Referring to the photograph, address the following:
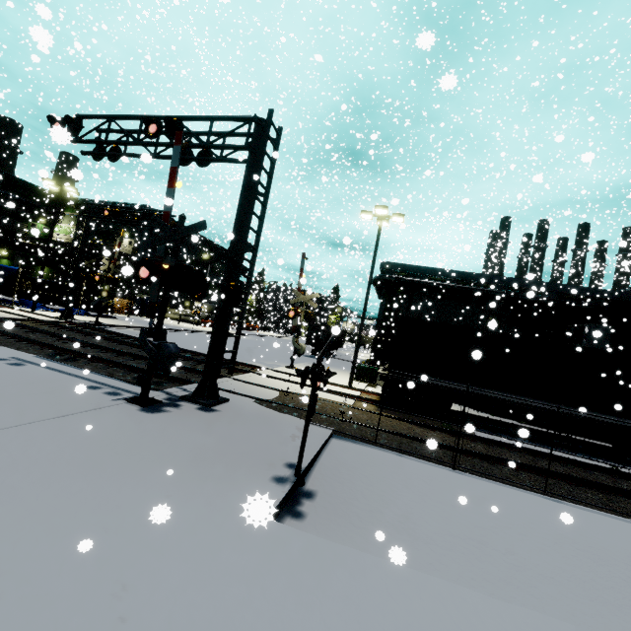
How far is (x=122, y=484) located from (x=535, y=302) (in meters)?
31.5

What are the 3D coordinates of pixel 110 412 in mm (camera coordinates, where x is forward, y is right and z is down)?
(7262, -4709, 2235)

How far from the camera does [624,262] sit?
5641 millimetres

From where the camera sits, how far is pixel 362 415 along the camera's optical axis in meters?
11.3

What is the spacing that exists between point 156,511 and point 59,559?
1.97m

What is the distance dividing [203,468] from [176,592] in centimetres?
253

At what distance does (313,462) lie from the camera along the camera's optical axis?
278 inches

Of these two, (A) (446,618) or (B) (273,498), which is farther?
(B) (273,498)

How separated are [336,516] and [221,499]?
86.2 inches

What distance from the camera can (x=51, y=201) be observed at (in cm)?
4628

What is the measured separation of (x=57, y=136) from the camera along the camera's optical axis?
2891mm

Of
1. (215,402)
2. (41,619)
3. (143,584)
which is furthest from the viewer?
(215,402)

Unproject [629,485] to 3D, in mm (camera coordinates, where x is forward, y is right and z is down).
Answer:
(9359, 9316, 5045)

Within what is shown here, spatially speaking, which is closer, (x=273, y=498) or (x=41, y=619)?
(x=41, y=619)

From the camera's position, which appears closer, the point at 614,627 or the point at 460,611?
the point at 460,611

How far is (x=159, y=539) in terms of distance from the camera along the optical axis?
3703 mm

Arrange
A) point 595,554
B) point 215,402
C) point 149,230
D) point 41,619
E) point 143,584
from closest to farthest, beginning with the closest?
point 41,619
point 143,584
point 595,554
point 215,402
point 149,230

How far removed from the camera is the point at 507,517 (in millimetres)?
6328

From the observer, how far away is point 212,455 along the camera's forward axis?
609cm

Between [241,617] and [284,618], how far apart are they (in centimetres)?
41

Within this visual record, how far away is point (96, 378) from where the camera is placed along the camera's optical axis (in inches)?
422

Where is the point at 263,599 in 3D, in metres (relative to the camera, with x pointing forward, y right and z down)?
(3.18, -0.52, 2.87)

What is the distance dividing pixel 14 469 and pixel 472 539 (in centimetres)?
733
